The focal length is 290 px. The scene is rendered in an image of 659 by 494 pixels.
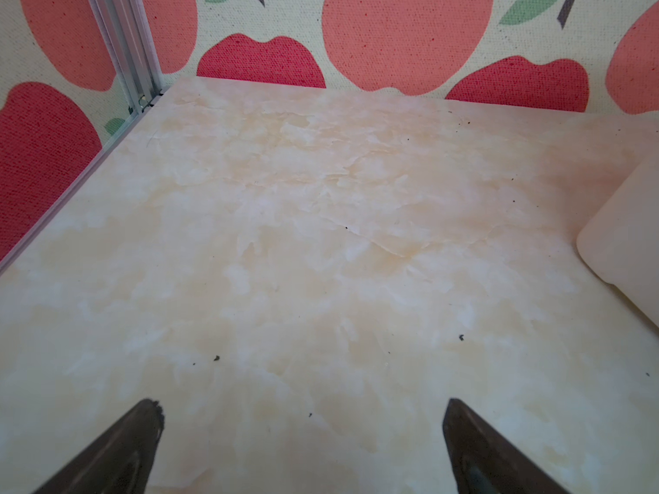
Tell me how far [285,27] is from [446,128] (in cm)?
22.3

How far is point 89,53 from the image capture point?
30.4cm

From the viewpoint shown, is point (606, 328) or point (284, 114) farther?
point (284, 114)

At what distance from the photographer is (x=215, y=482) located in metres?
0.127

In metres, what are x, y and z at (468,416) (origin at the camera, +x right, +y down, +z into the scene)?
(0.038, 0.044, 0.086)

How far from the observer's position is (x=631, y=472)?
15.6cm

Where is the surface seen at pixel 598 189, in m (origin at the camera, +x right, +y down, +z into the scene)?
(0.249, -0.051, 0.302)

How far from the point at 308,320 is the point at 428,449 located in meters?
0.085

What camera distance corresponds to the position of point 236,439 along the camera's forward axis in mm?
138

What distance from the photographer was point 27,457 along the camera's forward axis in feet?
0.399

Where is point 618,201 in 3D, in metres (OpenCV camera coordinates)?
(0.188, -0.028, 0.213)

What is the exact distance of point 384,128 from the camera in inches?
13.25

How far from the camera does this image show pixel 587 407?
0.564 feet

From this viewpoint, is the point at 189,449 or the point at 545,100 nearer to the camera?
the point at 189,449

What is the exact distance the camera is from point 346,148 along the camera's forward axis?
305mm

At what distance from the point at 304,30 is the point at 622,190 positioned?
0.340m

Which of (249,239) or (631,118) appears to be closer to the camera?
(249,239)

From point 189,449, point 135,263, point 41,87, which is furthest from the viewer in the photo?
point 41,87

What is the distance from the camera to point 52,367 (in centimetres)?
14.6

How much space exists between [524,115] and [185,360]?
44.4 centimetres

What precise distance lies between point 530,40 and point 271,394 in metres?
0.450

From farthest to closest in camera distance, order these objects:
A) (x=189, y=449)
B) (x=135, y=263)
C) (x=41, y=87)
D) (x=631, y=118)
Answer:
(x=631, y=118), (x=41, y=87), (x=135, y=263), (x=189, y=449)

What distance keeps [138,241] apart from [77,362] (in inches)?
3.34
